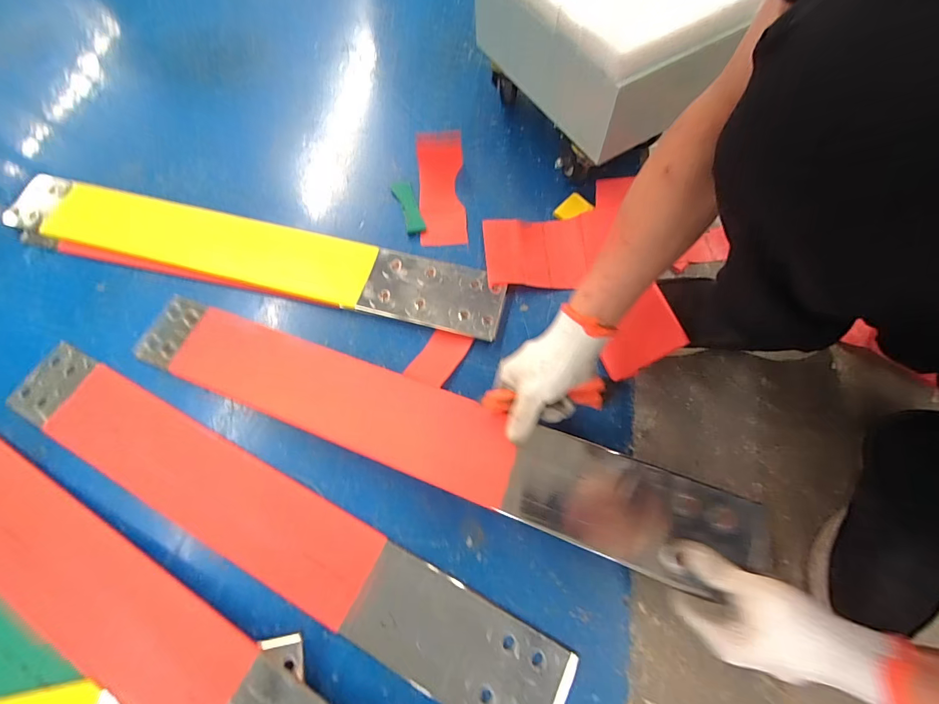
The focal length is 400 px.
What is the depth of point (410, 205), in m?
0.598
